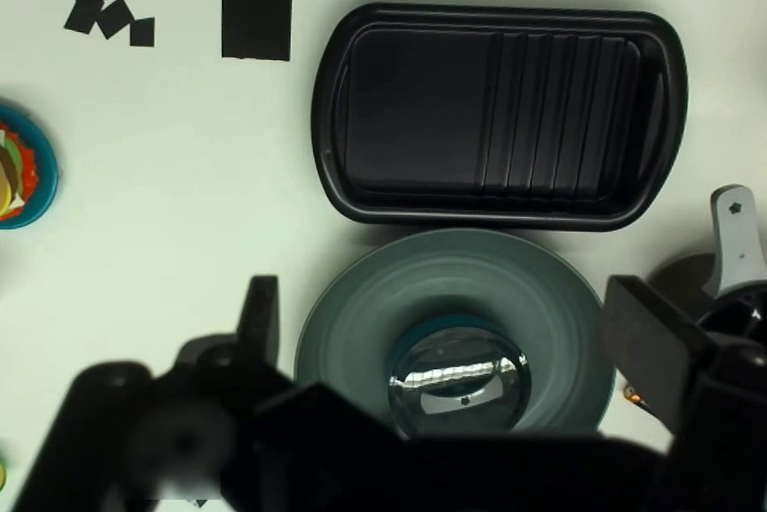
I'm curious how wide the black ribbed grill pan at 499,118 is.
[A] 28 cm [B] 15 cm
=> B
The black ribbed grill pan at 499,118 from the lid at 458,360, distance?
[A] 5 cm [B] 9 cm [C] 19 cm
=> C
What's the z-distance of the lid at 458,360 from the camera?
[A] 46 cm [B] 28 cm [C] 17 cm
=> A
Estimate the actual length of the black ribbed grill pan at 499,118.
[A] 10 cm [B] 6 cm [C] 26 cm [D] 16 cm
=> C
